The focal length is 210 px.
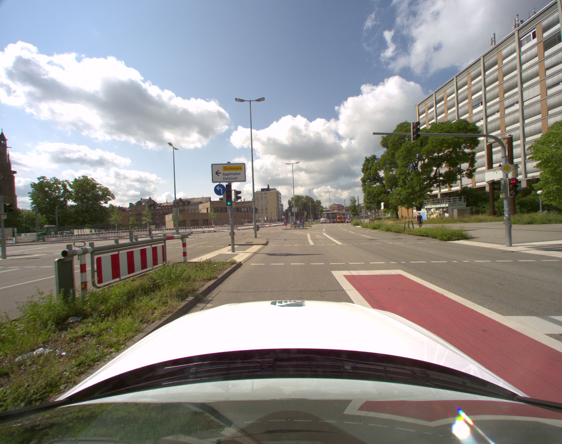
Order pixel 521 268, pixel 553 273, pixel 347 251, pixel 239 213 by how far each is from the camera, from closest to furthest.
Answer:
pixel 553 273
pixel 521 268
pixel 347 251
pixel 239 213

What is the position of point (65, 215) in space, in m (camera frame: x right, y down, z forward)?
(-71.25, -1.67, 68.14)

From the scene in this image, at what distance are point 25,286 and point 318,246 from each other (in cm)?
1129

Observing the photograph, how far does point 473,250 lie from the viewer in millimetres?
9357

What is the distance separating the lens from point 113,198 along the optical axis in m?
78.0

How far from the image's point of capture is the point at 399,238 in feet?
51.8

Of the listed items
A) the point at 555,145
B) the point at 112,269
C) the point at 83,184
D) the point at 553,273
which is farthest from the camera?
the point at 83,184

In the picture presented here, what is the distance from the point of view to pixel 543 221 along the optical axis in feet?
59.7

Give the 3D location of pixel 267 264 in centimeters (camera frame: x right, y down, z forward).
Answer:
(-63, 155, 758)

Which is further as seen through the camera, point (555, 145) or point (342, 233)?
point (342, 233)

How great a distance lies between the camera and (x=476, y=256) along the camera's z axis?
309 inches

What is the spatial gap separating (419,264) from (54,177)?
335 ft

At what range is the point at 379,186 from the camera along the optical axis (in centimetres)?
4431

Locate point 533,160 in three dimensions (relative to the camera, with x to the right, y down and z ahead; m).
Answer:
(13.74, -3.32, 11.63)

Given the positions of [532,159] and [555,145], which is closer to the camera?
[532,159]

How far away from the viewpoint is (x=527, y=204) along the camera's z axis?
28.4 metres

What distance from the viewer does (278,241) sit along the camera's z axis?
52.0 feet

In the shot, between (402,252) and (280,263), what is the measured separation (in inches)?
226

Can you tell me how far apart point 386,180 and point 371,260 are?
128ft

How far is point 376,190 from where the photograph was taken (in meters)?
44.3

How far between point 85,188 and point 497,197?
108 metres

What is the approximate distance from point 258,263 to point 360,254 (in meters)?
4.52

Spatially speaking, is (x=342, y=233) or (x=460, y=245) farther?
(x=342, y=233)
